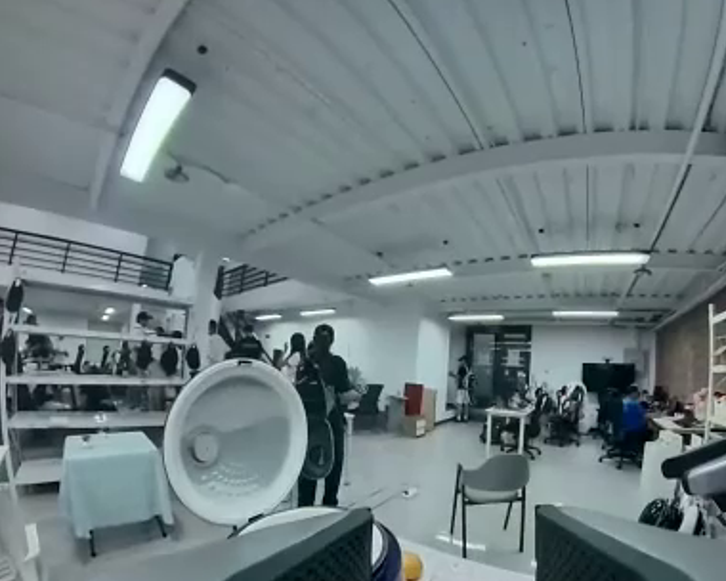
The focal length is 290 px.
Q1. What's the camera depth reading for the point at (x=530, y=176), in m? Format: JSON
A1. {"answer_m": 2.19}

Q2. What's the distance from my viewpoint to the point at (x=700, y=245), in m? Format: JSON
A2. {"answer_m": 2.03}

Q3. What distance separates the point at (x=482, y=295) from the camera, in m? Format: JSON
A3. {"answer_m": 4.69}

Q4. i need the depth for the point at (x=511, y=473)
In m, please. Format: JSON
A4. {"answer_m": 1.39}

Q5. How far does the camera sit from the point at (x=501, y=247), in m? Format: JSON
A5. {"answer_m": 3.49}

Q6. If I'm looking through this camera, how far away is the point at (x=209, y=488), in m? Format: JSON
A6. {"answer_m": 0.38}

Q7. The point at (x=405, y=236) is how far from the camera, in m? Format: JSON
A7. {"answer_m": 3.63}

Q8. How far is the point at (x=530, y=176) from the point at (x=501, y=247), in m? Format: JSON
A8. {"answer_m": 1.42}

